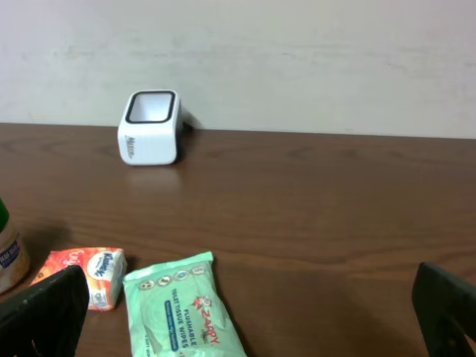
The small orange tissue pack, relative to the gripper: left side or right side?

left

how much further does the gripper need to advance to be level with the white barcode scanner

~39.1 cm

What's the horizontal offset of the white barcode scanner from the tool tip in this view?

left 14.8 cm

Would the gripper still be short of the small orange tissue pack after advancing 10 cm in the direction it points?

yes

